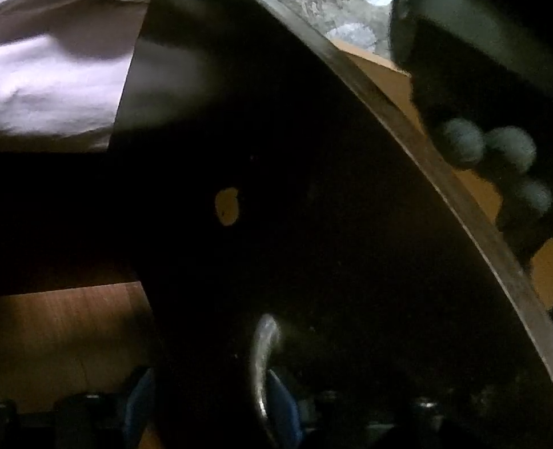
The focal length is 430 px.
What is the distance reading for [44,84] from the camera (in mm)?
257

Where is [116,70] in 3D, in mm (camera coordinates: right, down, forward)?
(-114, -119, 288)

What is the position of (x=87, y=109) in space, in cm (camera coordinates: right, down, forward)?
(-13.7, -9.0, 28.8)

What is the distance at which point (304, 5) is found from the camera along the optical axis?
0.359 meters

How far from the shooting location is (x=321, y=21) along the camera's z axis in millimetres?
382

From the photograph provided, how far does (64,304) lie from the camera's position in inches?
18.27

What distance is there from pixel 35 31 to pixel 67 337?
35.0 cm

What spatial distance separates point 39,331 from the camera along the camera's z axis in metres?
0.425

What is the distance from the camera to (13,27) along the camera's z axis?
0.221 m

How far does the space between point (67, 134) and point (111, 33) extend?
8.4 cm

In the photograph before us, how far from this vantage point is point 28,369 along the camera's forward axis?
0.389m

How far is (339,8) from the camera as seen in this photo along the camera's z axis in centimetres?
38.0

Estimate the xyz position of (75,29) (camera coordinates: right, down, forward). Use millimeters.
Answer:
(-132, -141, 250)

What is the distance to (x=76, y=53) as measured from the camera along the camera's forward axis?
0.860ft
